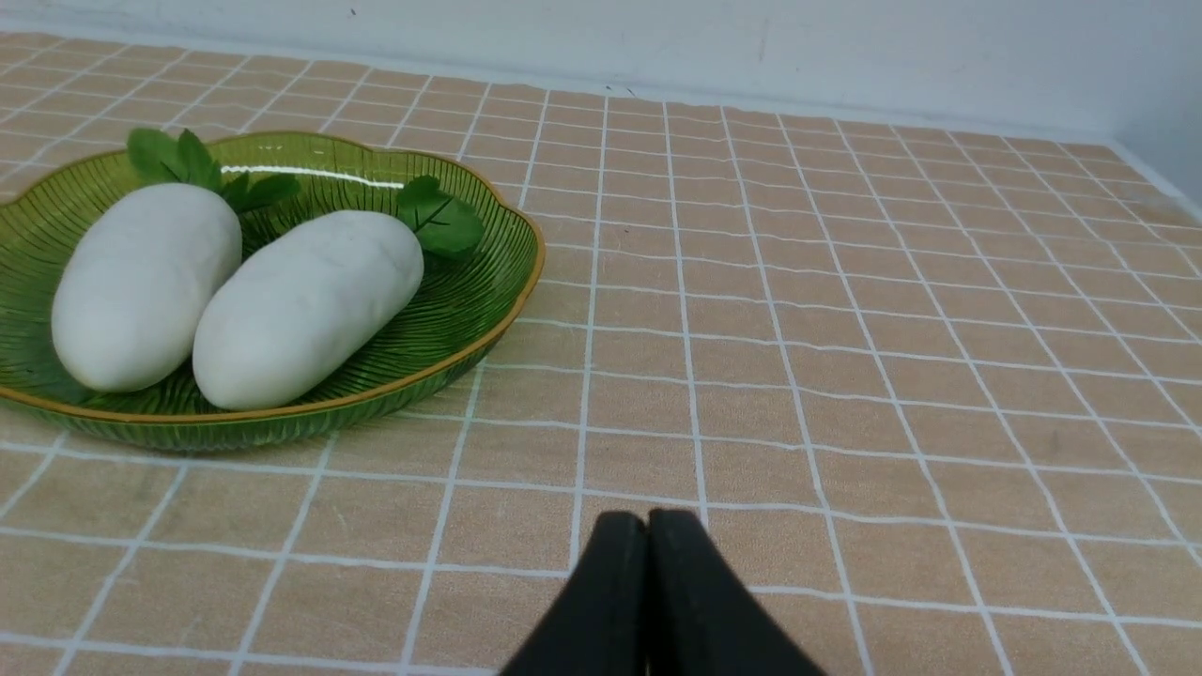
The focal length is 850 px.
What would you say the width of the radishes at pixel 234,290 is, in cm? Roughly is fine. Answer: 6 centimetres
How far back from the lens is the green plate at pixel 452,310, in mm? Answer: 407 millimetres
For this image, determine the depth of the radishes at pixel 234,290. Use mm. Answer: 334 millimetres
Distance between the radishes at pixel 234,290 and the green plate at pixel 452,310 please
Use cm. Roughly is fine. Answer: 10 centimetres
